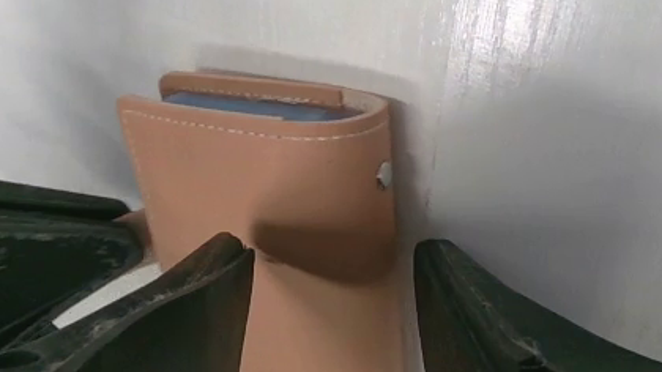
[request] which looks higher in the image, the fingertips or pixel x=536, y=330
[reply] The fingertips.
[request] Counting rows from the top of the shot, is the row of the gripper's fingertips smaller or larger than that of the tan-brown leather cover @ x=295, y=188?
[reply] Larger.
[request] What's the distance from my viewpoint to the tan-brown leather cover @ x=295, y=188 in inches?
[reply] 6 inches.
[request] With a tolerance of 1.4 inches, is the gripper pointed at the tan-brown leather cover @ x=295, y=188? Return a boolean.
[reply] True
